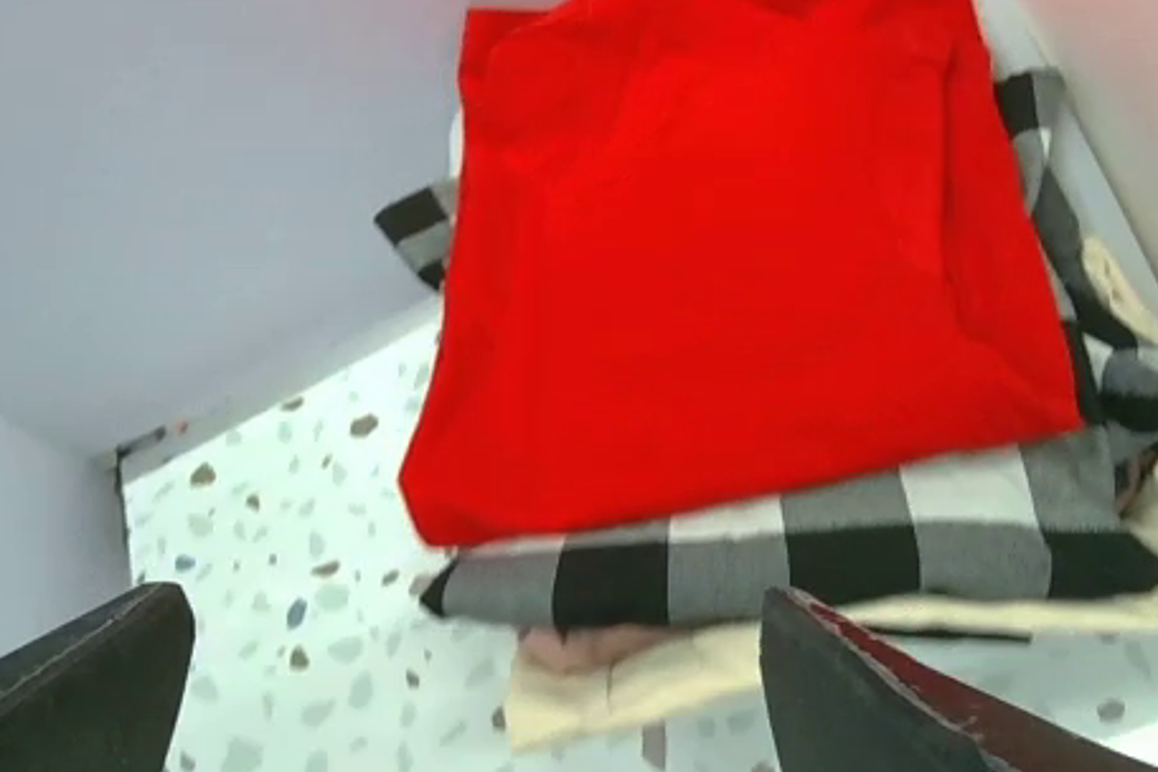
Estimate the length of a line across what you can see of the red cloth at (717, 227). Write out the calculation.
Real span ≈ 23.6 cm
Edge pixels: (447, 285), (1014, 165)
Apparent span = √((1014 − 447)² + (285 − 165)²) = 580 px
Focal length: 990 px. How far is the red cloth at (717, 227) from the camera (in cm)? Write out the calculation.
Distance = focal length × real span ÷ apparent span = 990 × 23.6 ÷ 580 = 40.3 cm
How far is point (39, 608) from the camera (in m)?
0.580
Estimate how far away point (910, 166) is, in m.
0.395
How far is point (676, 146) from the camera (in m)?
0.460
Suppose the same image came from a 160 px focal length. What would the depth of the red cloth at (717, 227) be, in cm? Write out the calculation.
Distance = focal length × real span ÷ apparent span = 160 × 23.6 ÷ 580 = 6.5 cm
